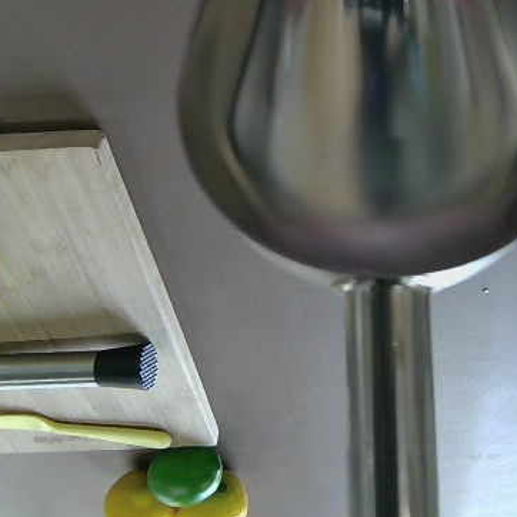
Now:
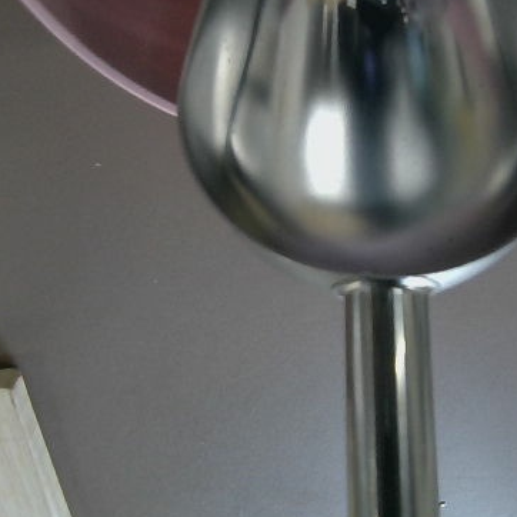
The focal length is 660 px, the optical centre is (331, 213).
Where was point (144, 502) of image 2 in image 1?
[217, 256]
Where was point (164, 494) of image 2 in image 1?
[234, 252]
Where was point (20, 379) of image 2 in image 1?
[104, 140]
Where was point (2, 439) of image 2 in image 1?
[91, 190]
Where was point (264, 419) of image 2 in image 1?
hidden
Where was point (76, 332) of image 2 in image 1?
[152, 101]
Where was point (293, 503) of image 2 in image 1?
hidden
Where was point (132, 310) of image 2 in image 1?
hidden
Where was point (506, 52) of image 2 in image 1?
moved
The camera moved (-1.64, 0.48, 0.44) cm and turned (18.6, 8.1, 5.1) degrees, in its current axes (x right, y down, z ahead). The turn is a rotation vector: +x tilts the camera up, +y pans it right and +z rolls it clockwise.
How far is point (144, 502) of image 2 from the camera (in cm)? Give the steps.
Match in image 1: (217, 256)
Lens distortion: small
With the camera's turn undone = (217, 256) rotated by (-18.6, -8.1, -5.1) degrees = (118, 506)
Shift in x = 118 - 144 = -26 px
Pixels from centre = 118 - 331 = -213 px
Depth = (focal length * move right - pixels from centre * move ahead) / shift = (660 * (-1.64) - (-213) * 0.44) / (-26) = (-1082.4 - (-93.72)) / (-26) = -988.68 / (-26) = 38.0 cm
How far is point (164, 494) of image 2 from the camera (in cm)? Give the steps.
Match in image 1: (234, 252)
Lens distortion: small
With the camera's turn undone = (234, 252) rotated by (-18.6, -8.1, -5.1) degrees = (138, 499)
Shift in x = 138 - 164 = -26 px
Pixels from centre = 138 - 331 = -193 px
Depth = (focal length * move right - pixels from centre * move ahead) / shift = (660 * (-1.64) - (-193) * 0.44) / (-26) = (-1082.4 - (-84.92)) / (-26) = -997.48 / (-26) = 38.4 cm
